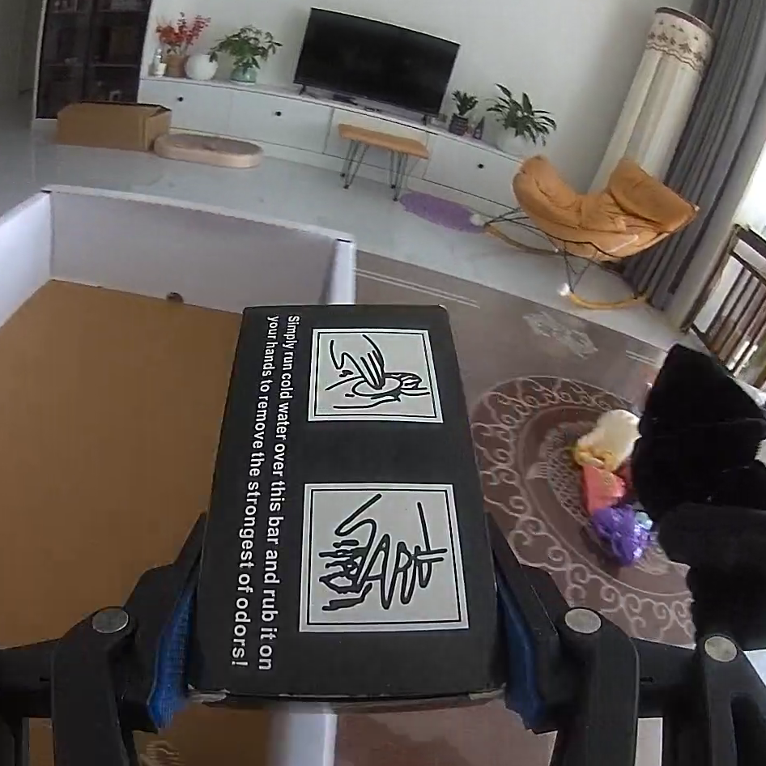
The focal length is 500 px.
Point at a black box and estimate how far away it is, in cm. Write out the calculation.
Pixel: (346, 499)
Opposite edges: (210, 507), (483, 501)
Apparent size = √((483 - 210)² + (507 - 501)²) = 273 px
Real size ≈ 6.3 cm
Distance = focal length · real size / apparent size = 500 · 6.3 / 273 = 11.5 cm
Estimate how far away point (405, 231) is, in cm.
209.8
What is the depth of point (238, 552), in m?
0.103
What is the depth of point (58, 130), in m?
2.238
